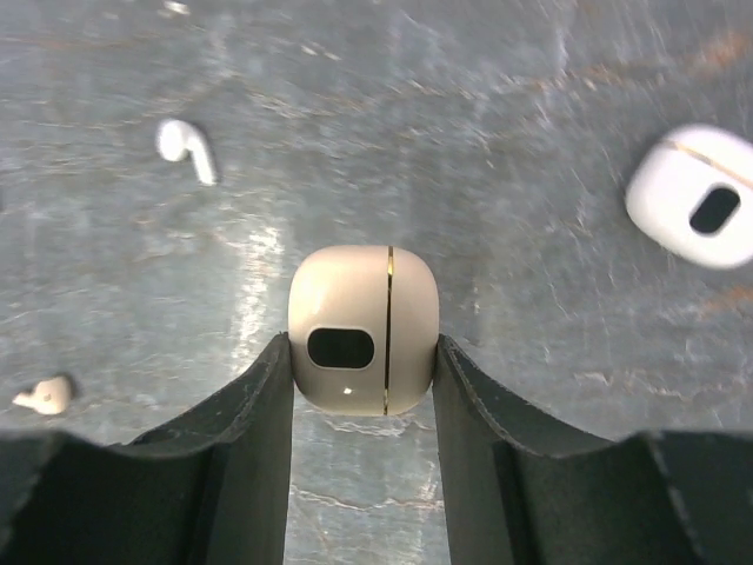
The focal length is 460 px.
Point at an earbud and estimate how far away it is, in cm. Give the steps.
Pixel: (179, 140)
Edge pixels: (158, 128), (213, 164)
Size in pixels = √((213 - 158)² + (164 - 128)²) = 66 px
True size ≈ 2.7 cm
Depth = focal length × true size / size in pixels = 460 × 2.7 / 66 = 18.8 cm
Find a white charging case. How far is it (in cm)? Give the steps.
Pixel: (365, 300)
Edge pixels: (363, 246), (363, 414)
Size in pixels = 414 - 246 = 168 px
True size ≈ 5.0 cm
Depth = focal length × true size / size in pixels = 460 × 5.0 / 168 = 13.7 cm
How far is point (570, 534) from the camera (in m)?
0.05
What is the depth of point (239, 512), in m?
0.07
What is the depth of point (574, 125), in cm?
19.1
